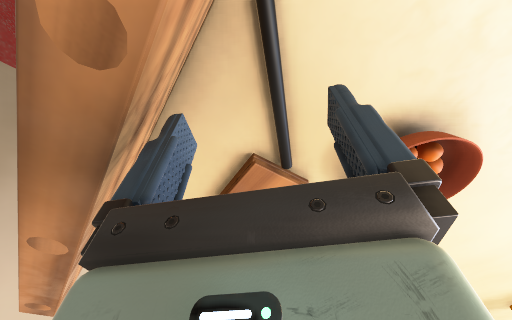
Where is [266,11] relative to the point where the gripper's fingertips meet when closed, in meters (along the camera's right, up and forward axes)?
(0.008, 0.095, 0.033)

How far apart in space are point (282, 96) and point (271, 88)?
0.048 feet

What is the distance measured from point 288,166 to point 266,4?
0.184 metres

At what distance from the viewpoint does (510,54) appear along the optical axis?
0.220m

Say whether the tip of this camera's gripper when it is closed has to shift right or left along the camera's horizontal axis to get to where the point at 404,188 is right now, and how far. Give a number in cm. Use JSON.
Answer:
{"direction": "right", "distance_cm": 4.0}

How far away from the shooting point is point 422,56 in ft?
0.727

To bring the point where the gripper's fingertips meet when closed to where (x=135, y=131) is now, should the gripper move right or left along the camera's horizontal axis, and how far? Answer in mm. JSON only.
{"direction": "left", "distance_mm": 81}

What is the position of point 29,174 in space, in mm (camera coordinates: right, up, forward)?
(-123, -8, 120)

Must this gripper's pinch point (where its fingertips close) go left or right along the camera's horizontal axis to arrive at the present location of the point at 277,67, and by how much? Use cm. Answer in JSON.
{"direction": "right", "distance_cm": 2.1}

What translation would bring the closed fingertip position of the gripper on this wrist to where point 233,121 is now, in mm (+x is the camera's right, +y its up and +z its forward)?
(-28, 19, 120)

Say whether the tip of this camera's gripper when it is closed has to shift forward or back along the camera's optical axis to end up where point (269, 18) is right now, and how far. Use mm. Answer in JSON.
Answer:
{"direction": "forward", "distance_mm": 36}

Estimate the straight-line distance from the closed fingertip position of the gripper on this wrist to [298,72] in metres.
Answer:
0.112

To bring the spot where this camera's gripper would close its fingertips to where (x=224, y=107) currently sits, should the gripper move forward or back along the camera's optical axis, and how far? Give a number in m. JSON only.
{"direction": "forward", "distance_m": 0.108}

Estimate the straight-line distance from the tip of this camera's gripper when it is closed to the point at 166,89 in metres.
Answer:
0.100

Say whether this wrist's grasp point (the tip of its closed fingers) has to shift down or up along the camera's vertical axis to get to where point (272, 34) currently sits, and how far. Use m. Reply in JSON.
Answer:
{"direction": "up", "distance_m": 0.083}

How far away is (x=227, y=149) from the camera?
29.9 centimetres

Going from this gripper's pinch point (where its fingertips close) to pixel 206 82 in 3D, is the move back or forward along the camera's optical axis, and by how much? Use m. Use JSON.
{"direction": "forward", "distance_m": 0.088}

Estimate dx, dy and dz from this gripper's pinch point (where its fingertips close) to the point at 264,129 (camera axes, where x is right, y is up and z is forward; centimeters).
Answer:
(1.0, 1.0, 12.7)

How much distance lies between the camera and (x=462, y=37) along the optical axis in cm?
21.0
